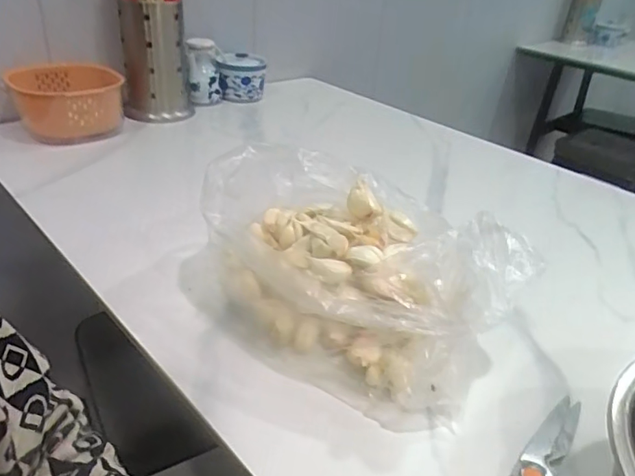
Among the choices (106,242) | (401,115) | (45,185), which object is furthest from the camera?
(401,115)

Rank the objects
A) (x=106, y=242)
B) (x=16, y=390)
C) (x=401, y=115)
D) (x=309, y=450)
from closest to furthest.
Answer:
(x=16, y=390)
(x=309, y=450)
(x=106, y=242)
(x=401, y=115)

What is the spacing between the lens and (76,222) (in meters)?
0.536

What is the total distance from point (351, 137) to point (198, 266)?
0.606 metres

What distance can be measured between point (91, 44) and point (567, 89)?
1470mm

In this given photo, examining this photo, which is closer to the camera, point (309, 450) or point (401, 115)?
point (309, 450)

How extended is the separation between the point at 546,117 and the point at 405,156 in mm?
1091

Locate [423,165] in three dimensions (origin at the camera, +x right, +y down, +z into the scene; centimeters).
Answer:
(21.5, -14.8, 101.2)

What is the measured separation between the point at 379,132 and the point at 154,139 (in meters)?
0.425

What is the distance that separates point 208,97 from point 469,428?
2.316ft

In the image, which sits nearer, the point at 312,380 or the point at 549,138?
the point at 312,380

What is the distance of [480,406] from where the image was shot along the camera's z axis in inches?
14.69

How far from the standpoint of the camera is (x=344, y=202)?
0.465m

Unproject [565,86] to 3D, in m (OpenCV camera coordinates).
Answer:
(0.806, -0.493, 1.626)

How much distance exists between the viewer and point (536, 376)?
1.319 feet

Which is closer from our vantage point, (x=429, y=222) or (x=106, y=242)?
(x=429, y=222)

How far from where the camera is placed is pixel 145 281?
0.461 m

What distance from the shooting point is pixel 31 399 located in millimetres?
282

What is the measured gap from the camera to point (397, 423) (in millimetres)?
358

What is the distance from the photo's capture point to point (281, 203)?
1.534 ft

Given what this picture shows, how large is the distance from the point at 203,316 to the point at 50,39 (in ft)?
1.853

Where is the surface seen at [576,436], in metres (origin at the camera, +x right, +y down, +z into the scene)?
(0.181, 0.139, 0.350)

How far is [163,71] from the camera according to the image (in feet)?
2.568
